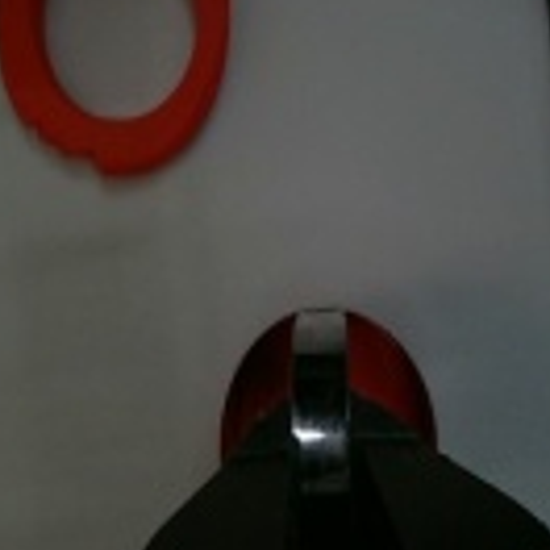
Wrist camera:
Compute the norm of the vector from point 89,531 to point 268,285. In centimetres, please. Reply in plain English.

The distance from point 89,531 to point 268,285 is 8.4 centimetres.

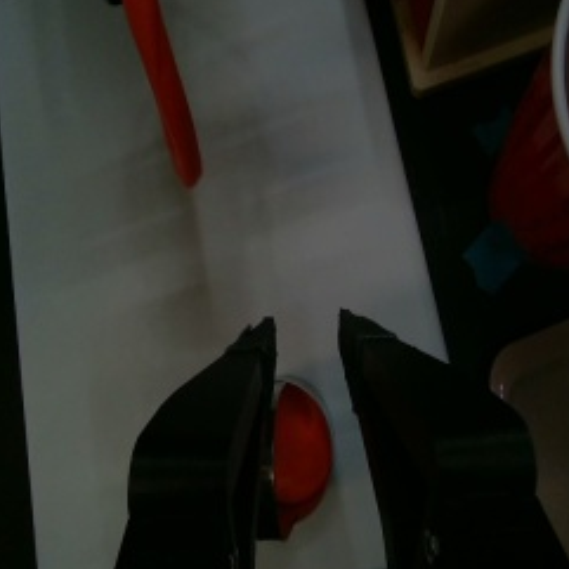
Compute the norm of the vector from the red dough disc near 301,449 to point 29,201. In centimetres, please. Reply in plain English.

The distance from the red dough disc near 301,449 to point 29,201 is 23.1 centimetres.

